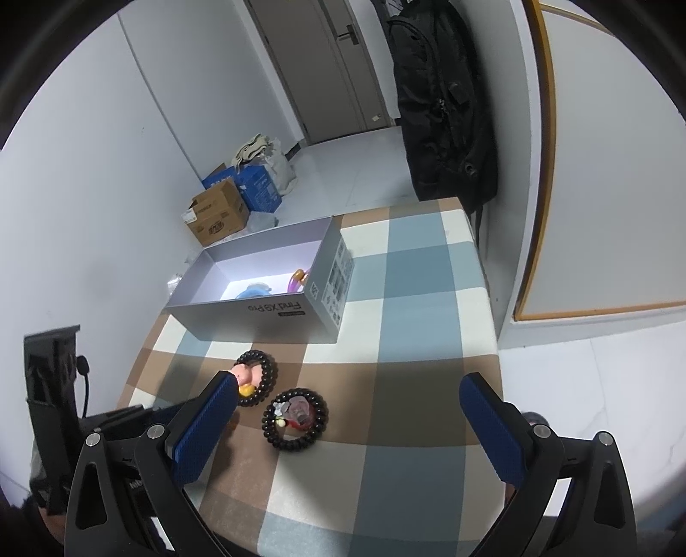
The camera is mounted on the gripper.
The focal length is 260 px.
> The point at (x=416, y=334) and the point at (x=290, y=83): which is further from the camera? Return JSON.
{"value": "point at (x=290, y=83)"}
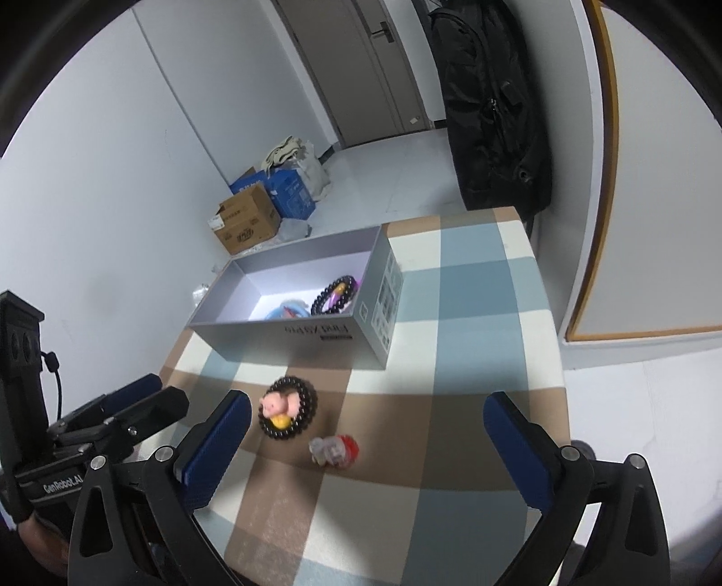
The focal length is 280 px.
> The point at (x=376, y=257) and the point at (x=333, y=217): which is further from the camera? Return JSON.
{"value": "point at (x=333, y=217)"}
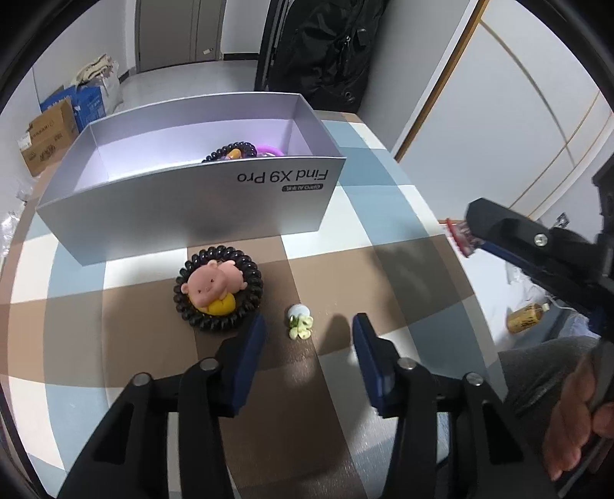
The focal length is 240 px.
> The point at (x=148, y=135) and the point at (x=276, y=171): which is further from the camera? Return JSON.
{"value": "point at (x=148, y=135)"}
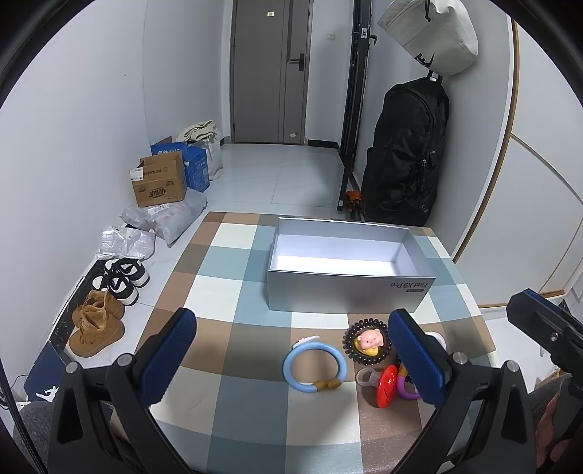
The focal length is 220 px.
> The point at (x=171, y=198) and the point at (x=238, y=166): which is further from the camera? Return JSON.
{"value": "point at (x=238, y=166)"}
